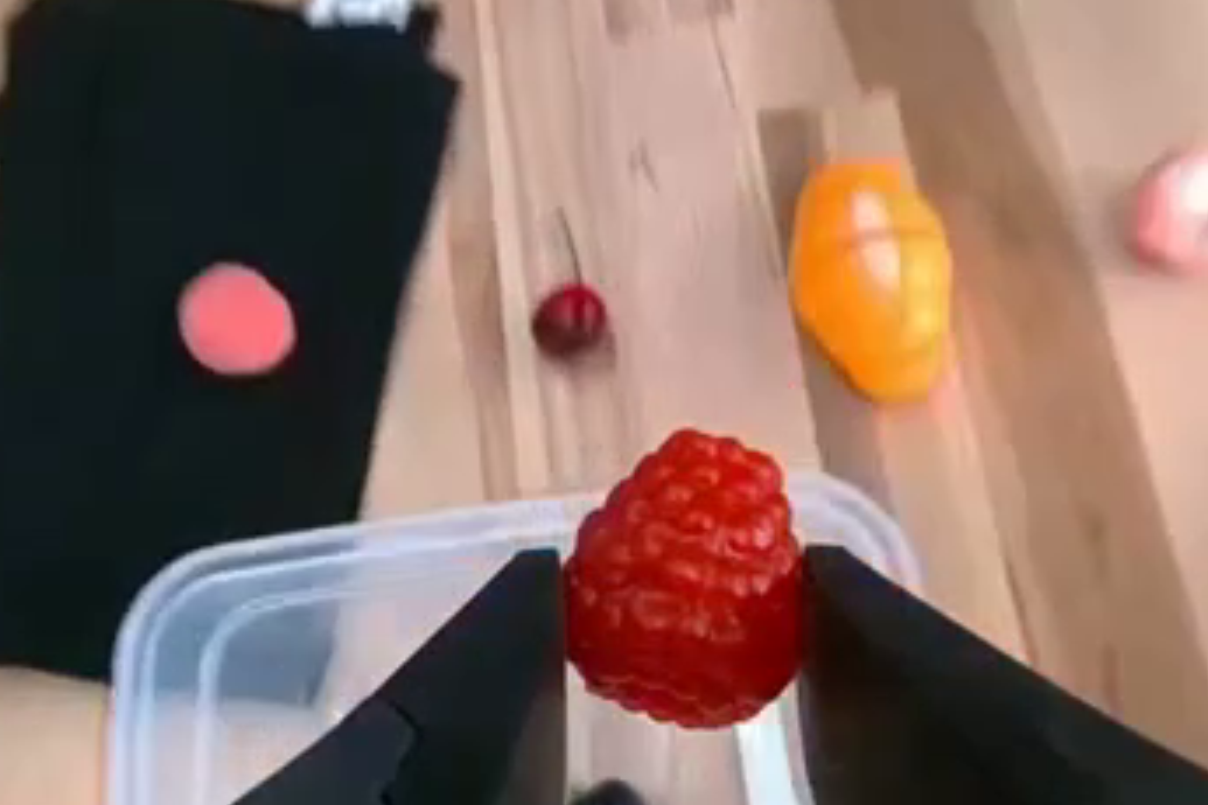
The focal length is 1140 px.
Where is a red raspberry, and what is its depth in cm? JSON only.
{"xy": [677, 579], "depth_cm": 10.0}
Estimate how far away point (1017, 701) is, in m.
0.073
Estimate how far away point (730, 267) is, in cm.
35.4
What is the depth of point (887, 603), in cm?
9.1
